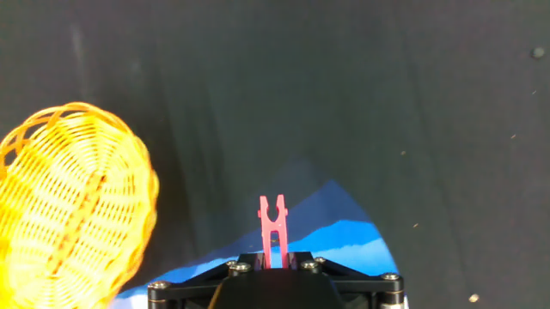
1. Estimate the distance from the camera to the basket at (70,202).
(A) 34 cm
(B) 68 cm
(A)
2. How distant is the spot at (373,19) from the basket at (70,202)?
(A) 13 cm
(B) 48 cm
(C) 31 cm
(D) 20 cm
(C)
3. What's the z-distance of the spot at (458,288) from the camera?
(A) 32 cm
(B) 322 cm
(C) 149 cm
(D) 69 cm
(A)
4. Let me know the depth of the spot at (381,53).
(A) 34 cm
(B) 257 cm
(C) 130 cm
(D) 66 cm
(A)
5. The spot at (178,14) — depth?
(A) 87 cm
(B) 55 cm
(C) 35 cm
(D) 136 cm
(C)
